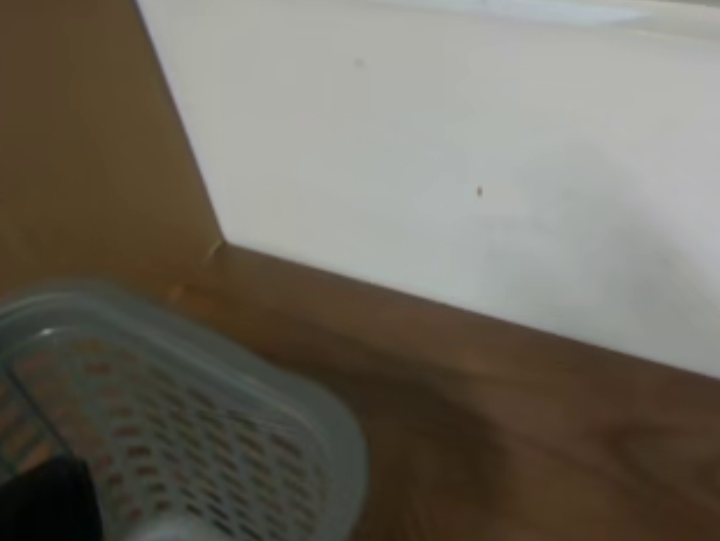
the spot at pixel x=450, y=467 z-depth ... 69.8 centimetres
measured depth of the spot at pixel x=208, y=19 ... 71.6 centimetres
more remote of the spot at pixel x=704, y=3 and the spot at pixel x=569, y=141 ... the spot at pixel x=569, y=141
